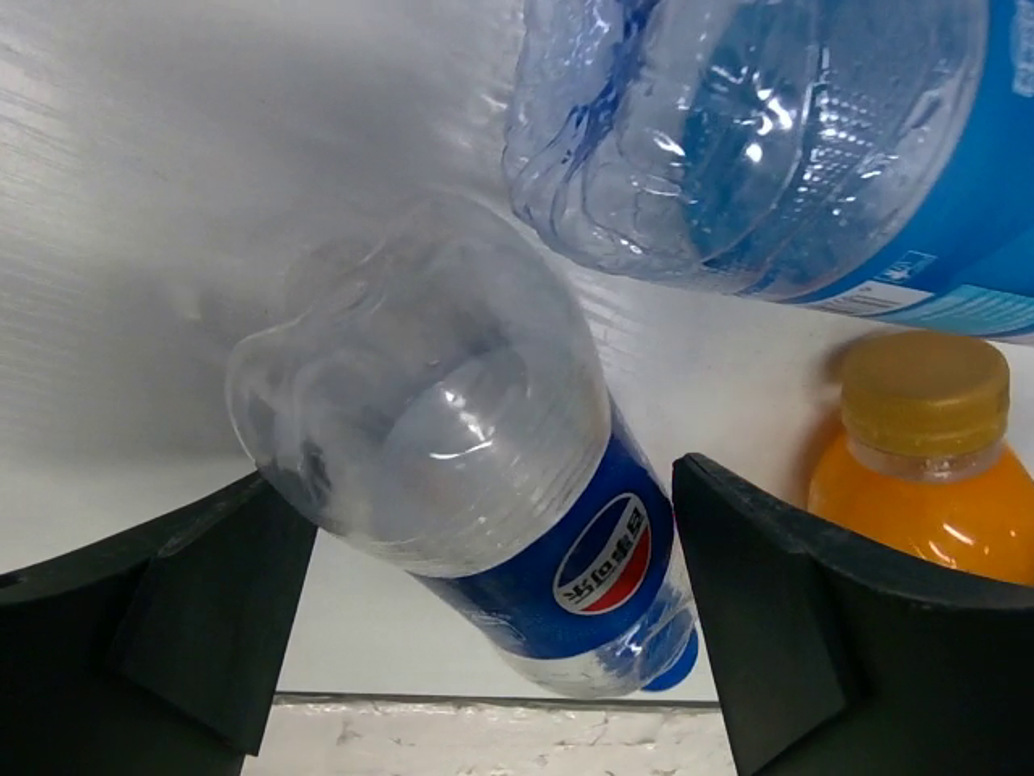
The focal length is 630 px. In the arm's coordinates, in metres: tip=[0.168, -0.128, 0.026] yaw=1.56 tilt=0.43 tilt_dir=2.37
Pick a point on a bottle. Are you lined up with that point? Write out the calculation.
Bottle: pixel (921, 476)
Where the gripper would land: (496, 466)
Error right in the image ≈ 0.115 m
Error up in the image ≈ -0.019 m
Image right, in the arm's axes = (cos(yaw), sin(yaw)) = (cos(1.56), sin(1.56)) = (0.011, 1.000)
Image up, in the arm's axes = (-sin(yaw), cos(yaw)) = (-1.000, 0.011)
Move = error right × image right + error up × image up = 0.115 × (0.011, 1.000) + (-0.019) × (-1.000, 0.011) = (0.020, 0.115) m
New position = tip + move = (0.168, -0.128) + (0.020, 0.115) = (0.188, -0.013) m
Distance to move = √(0.020² + 0.115²) = 0.117 m
Lined up (within 0.02 m)? 0.117 ≥ 0.02, so no
